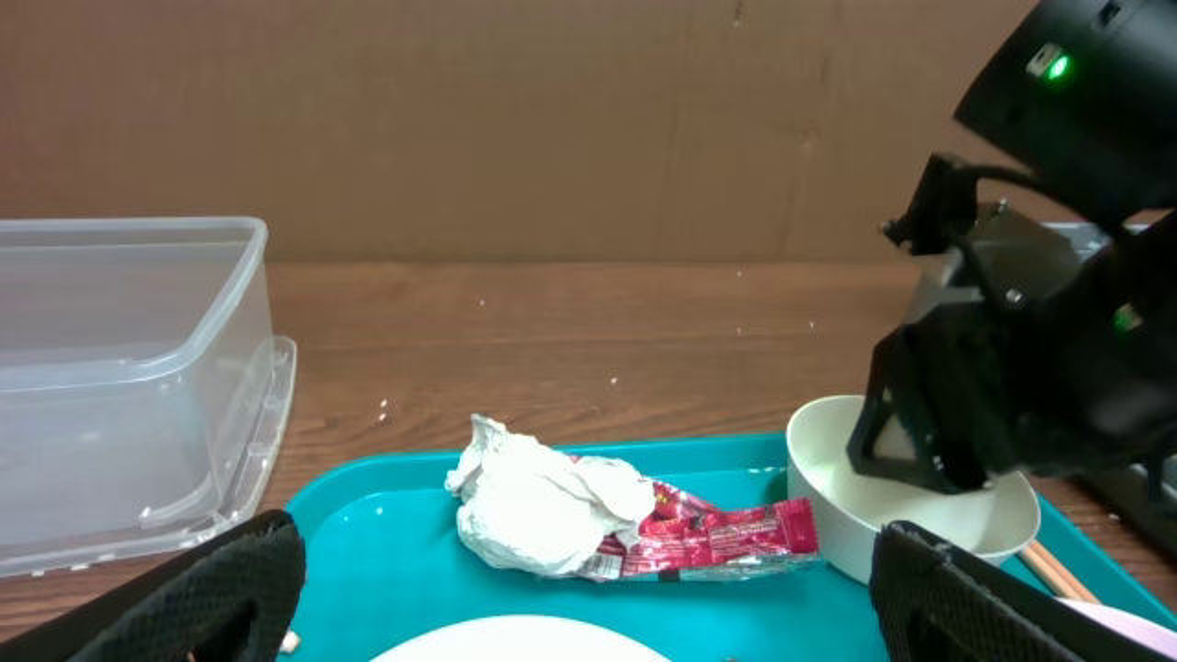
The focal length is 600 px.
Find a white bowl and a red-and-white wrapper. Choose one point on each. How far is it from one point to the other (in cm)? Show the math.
White bowl: at (986, 521), depth ≈ 29.4 cm
Red-and-white wrapper: at (705, 543), depth ≈ 28.0 cm
Offset in the image plane ≈ 14.3 cm
Depth offset = 29.4 − 28.0 = 1.4 cm
Distance = √(offset in the image plane² + depth offset²) = √(14.3² + 1.4²) = 14.4 cm
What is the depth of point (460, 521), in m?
0.28
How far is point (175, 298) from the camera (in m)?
0.40
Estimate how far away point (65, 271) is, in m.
0.38
